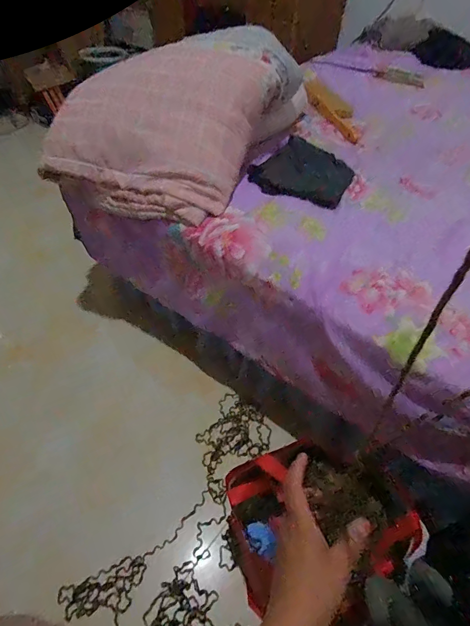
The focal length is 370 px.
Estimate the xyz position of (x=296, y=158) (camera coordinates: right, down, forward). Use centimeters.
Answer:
(12.9, -32.5, 77.8)

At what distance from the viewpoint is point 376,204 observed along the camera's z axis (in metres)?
0.751

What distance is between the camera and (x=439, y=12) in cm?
153.6

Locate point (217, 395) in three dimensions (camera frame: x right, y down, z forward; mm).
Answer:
(-43, 206, 929)

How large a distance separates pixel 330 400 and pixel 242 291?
0.261m

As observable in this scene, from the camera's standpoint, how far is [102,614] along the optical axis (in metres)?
0.620

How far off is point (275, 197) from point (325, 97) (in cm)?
53.2

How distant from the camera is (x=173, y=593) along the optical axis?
0.650 m

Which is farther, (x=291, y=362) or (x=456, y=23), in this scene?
(x=456, y=23)

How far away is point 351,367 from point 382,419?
0.099m

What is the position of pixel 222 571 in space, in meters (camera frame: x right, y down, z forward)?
(-0.022, 0.472, 0.676)

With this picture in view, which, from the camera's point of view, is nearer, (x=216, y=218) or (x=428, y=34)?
(x=216, y=218)

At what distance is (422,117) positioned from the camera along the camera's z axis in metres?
1.112

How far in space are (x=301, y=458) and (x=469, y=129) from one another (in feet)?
3.639

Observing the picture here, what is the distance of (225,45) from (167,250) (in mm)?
423

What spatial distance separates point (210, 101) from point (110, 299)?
621mm

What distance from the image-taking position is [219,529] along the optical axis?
28.35 inches

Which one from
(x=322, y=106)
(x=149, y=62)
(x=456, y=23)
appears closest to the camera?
(x=149, y=62)

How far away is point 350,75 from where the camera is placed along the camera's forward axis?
1258 millimetres

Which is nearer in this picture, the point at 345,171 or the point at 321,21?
the point at 345,171

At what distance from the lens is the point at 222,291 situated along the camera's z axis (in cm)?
75.4

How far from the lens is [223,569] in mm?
678

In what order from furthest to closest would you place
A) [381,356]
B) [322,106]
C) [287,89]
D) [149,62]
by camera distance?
[322,106] > [287,89] > [149,62] > [381,356]
